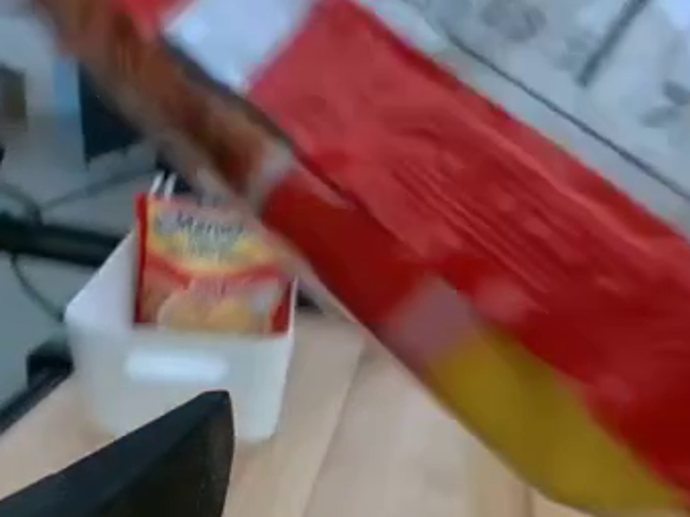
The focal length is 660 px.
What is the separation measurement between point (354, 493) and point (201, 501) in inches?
12.88

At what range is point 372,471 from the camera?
421mm

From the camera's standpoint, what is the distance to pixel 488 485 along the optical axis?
41.9cm

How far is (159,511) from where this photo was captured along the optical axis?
0.077 meters

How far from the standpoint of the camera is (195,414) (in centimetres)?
9.3

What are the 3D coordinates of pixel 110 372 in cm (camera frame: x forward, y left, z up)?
(43.3, 15.2, -7.5)

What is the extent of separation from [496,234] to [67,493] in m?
0.051

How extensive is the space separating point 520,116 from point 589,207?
0.010 meters

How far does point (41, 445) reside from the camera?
1.347ft

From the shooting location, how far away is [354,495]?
0.395 meters

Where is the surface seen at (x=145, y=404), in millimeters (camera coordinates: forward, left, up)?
(445, 134, -99)

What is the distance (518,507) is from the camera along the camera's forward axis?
40.0 cm

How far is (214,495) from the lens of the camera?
0.094 m

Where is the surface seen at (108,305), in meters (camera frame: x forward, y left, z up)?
(0.481, 0.169, -0.034)

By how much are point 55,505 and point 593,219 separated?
0.192 ft

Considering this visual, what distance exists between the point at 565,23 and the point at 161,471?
65mm

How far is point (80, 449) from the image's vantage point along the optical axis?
411mm
